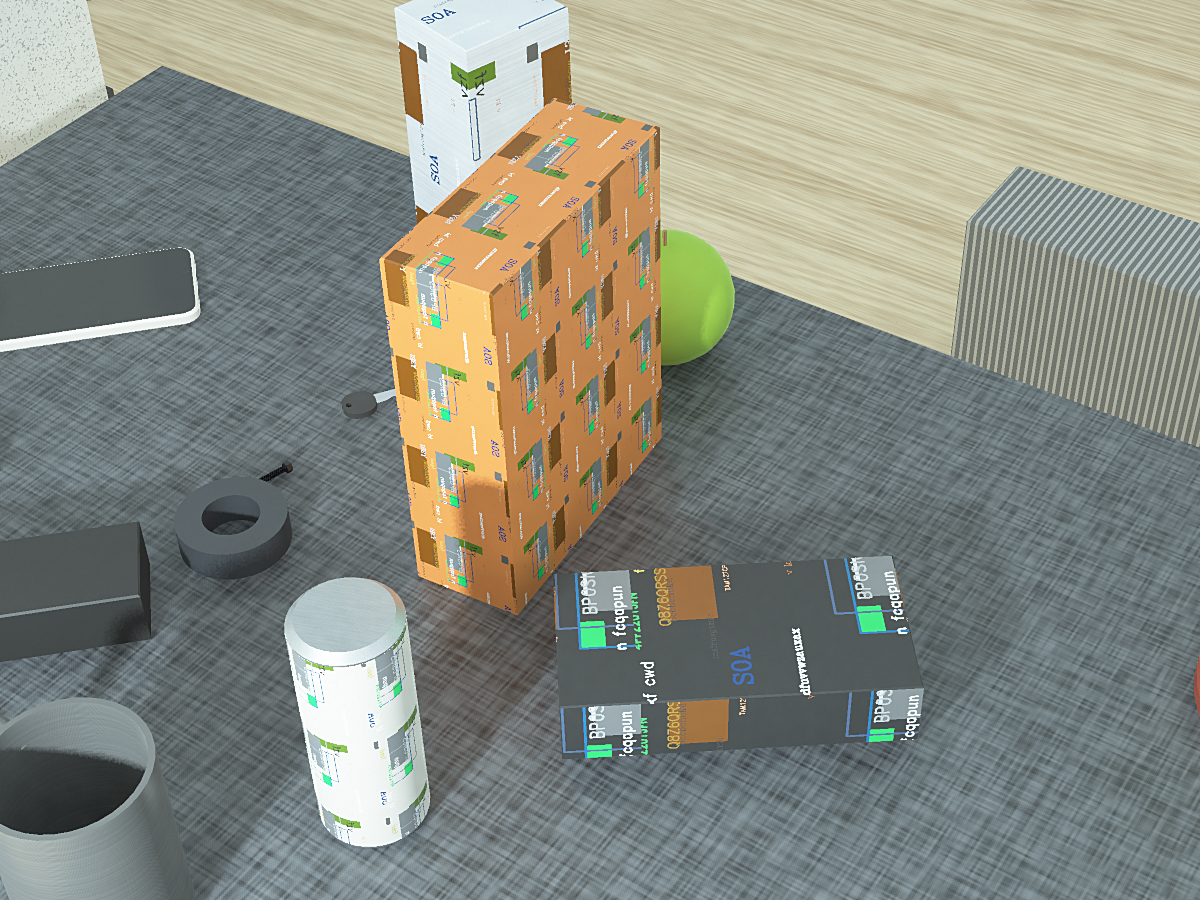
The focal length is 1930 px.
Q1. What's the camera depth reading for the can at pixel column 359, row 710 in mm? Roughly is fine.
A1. 842

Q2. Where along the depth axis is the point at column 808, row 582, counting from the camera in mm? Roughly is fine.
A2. 979

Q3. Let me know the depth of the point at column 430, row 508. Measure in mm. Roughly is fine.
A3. 1002

